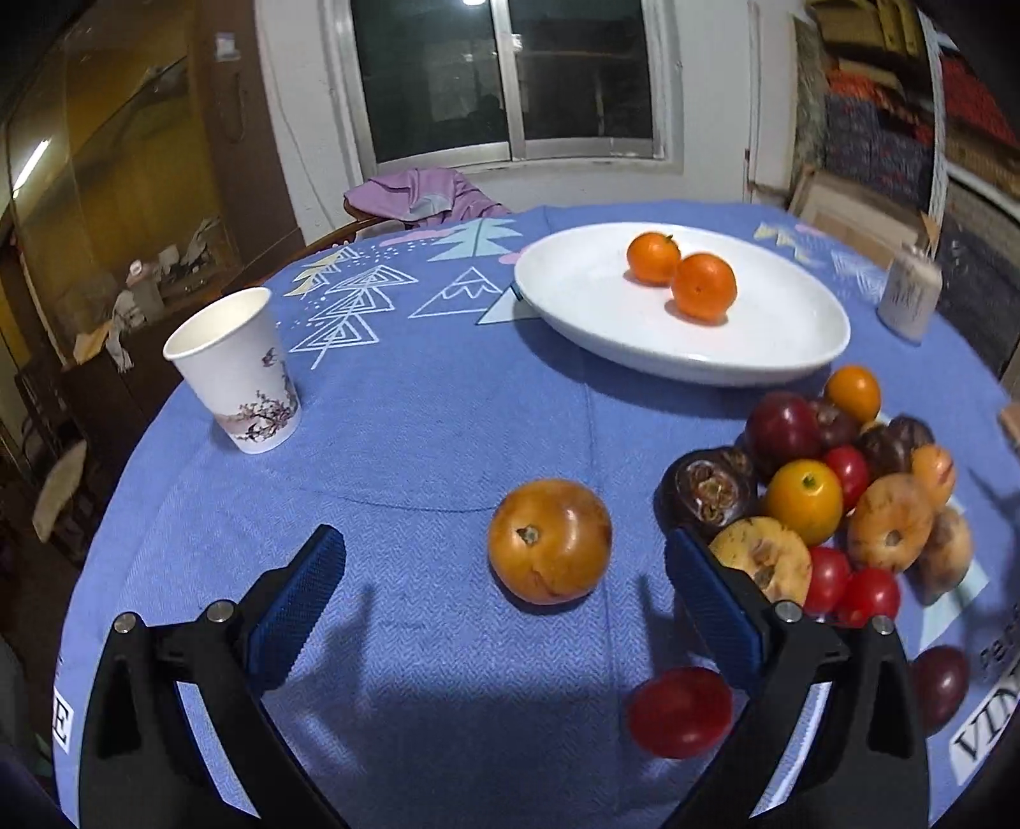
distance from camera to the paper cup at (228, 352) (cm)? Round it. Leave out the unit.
16
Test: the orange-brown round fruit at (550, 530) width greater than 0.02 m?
yes
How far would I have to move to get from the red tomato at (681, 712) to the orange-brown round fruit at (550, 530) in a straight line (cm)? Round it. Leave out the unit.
7
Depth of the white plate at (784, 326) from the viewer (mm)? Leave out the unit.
237
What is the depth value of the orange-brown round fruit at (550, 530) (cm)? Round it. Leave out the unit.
12
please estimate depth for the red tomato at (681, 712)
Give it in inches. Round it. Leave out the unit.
3
